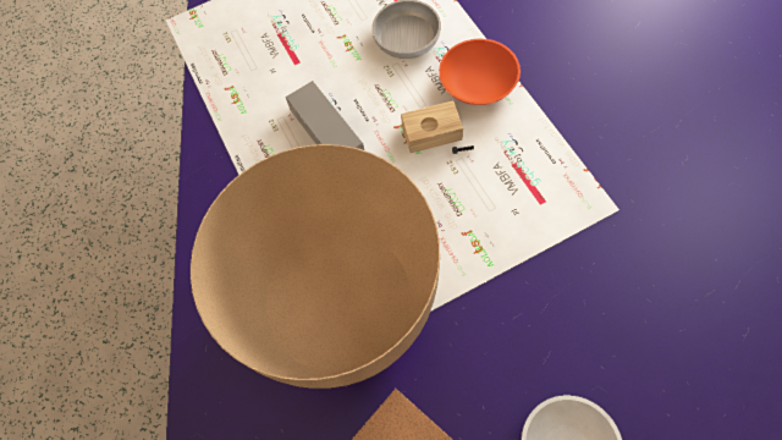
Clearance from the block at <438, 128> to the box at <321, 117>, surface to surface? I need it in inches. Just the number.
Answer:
2.2
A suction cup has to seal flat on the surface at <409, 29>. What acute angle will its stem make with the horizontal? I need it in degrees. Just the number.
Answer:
90
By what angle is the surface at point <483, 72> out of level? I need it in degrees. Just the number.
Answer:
0
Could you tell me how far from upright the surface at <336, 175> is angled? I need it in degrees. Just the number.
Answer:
7
